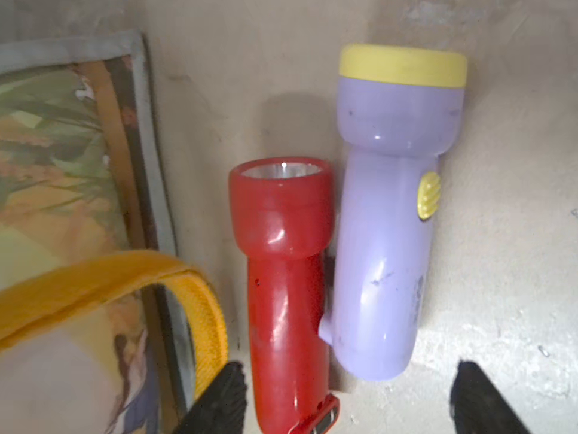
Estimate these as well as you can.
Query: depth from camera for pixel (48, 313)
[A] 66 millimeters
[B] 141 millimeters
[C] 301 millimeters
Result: [B]
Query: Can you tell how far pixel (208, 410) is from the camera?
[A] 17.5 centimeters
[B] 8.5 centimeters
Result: [B]
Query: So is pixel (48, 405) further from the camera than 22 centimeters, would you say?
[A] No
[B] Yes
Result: [A]
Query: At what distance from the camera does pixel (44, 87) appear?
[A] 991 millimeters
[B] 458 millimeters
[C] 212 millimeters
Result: [C]
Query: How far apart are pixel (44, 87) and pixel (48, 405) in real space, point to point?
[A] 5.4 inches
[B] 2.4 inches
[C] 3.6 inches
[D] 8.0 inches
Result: [A]
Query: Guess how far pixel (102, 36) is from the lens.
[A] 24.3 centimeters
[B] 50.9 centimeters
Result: [A]
